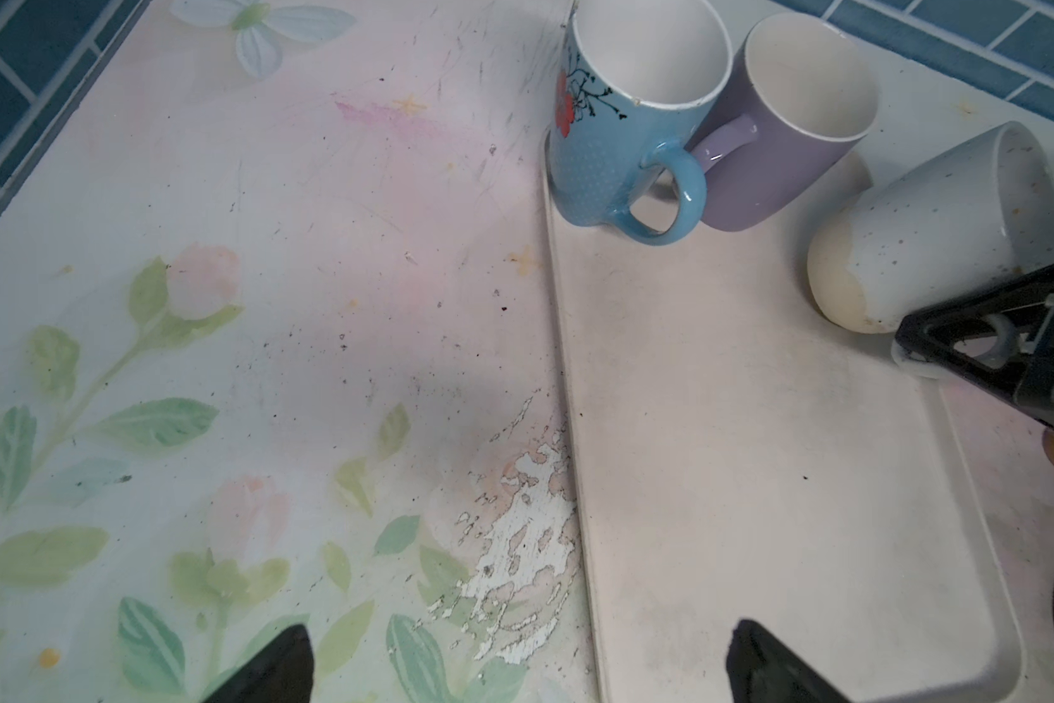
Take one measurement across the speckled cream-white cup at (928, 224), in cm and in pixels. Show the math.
Physical span ≈ 7.3 cm
Edges: (907, 173), (959, 295)
Apparent span = √((959 - 907)² + (295 - 173)²) = 133 px
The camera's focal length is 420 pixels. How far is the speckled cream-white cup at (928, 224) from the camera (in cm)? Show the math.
Depth = focal length × physical span / apparent span = 420 × 7.3 / 133 = 23.1 cm
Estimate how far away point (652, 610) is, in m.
0.239
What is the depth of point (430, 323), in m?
0.263
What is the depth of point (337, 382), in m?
0.246
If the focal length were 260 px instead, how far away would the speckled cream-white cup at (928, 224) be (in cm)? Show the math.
Depth = focal length × physical span / apparent span = 260 × 7.3 / 133 = 14.3 cm
